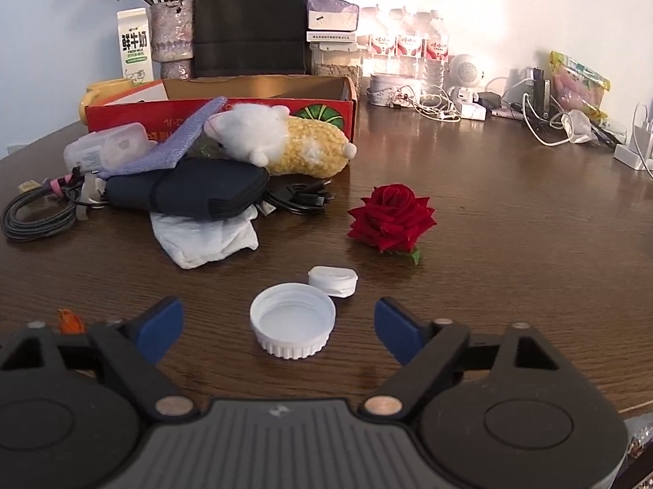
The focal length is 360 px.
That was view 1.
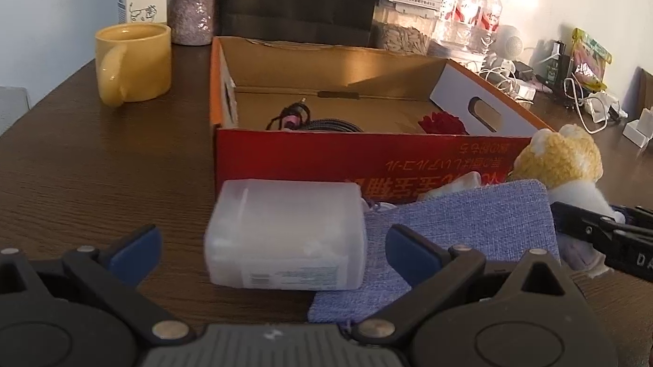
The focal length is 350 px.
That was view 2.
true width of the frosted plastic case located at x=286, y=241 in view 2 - 8.4 centimetres
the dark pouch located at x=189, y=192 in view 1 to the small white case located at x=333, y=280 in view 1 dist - 12.2 centimetres
